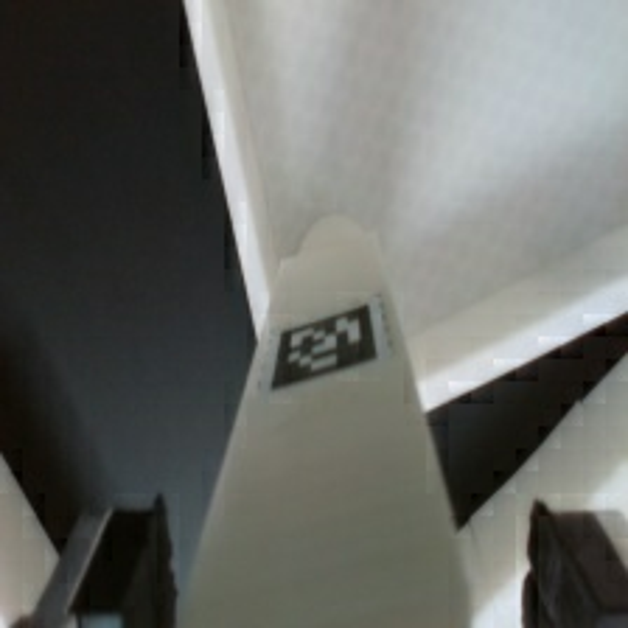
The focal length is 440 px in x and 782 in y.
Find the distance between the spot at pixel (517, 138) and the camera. about 15.9 centimeters
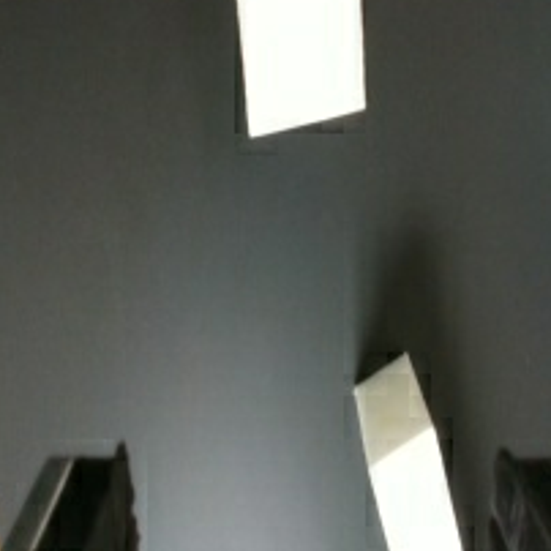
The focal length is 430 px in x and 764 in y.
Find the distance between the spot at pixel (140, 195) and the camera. about 15.0 centimeters
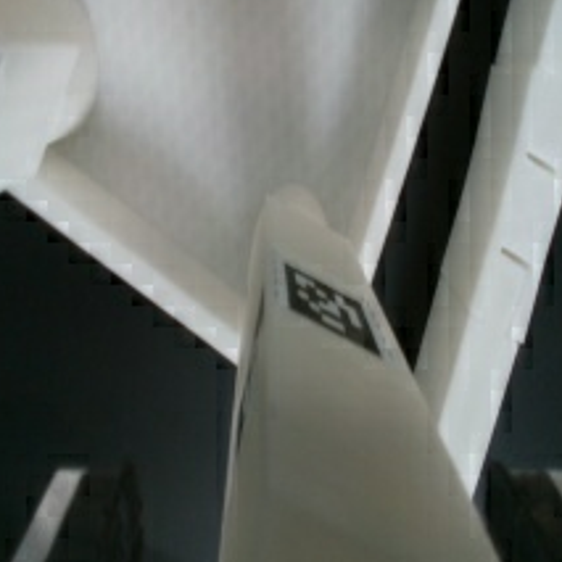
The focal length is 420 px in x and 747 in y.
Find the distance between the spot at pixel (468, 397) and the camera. about 15.3 centimeters
